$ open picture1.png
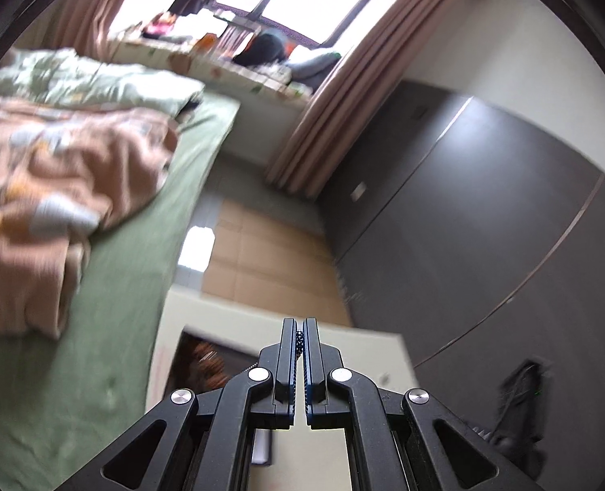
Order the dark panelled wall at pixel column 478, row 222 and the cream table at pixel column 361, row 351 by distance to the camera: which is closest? cream table
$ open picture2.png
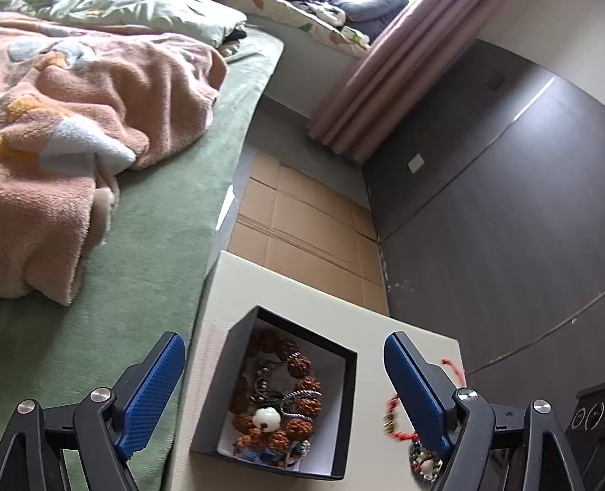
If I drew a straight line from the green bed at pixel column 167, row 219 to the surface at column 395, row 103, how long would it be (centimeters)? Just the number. 151.4
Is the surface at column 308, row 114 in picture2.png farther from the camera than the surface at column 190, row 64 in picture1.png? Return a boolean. true
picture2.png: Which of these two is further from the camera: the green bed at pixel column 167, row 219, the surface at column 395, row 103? surface at column 395, row 103
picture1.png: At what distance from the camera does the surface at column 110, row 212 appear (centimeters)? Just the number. 27.5
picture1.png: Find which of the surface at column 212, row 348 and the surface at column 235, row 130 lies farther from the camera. surface at column 235, row 130
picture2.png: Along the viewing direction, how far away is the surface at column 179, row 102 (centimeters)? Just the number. 32.4
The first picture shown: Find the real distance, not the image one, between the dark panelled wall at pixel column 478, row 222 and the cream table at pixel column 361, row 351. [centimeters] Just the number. 64.7
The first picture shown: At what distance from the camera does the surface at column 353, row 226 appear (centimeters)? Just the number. 135.3
